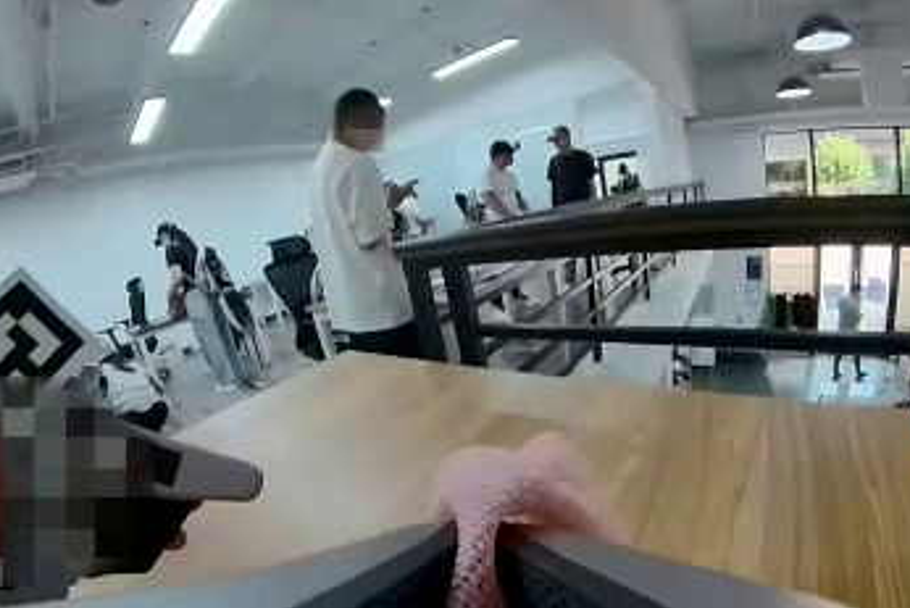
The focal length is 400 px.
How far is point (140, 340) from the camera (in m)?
3.301
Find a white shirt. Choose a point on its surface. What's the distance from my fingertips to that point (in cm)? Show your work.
Where the fingertips would meet: pixel (453, 509), depth: about 10.7 cm
White shirt: pixel (366, 296), depth: about 140.3 cm
Ahead = object depth - fingertip depth = 140.3 - 10.7 = 129.6 cm
Right of the fingertips: about -39.5 cm
Down from the fingertips: about -15.1 cm
Distance = sqrt(ahead^2 + right^2 + down^2) = sqrt(129.6^2 + (-39.5)^2 + (-15.1)^2) = 136.3 cm
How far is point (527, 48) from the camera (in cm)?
511.8
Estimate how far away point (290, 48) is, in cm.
422.1
